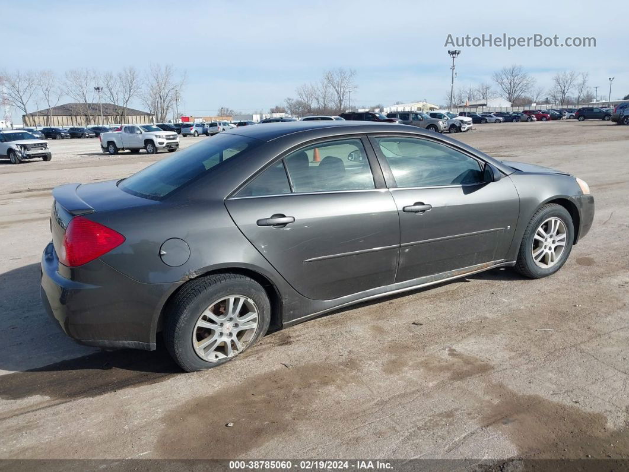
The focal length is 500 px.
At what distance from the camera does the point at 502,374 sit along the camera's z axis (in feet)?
10.8

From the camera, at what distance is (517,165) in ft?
16.8

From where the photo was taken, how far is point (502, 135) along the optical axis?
35.5 meters

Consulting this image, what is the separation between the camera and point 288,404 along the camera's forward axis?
303cm

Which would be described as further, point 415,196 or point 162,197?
point 415,196

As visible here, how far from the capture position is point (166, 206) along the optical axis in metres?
3.25

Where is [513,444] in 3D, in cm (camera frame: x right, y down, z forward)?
(105, 110, 263)

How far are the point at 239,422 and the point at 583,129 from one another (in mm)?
40281

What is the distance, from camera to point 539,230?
476 centimetres

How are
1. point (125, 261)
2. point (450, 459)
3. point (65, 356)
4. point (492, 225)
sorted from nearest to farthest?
point (450, 459) < point (125, 261) < point (65, 356) < point (492, 225)

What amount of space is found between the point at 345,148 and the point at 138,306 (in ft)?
6.29

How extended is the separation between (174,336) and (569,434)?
2.38 metres

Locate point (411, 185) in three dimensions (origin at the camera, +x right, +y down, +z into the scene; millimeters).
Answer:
(790, -411, 4055)

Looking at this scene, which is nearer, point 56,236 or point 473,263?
point 56,236

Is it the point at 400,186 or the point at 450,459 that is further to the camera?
the point at 400,186

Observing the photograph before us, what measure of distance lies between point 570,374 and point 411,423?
1221mm

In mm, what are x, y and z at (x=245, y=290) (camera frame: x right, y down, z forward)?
(-466, 367, 3387)

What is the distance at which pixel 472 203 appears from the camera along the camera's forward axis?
14.0 ft

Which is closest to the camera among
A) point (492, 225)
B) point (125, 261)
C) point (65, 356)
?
point (125, 261)

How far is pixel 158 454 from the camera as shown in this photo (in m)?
2.60

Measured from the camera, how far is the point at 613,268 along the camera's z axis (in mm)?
5242

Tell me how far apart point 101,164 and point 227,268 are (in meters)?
20.5

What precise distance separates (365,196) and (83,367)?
2.39m
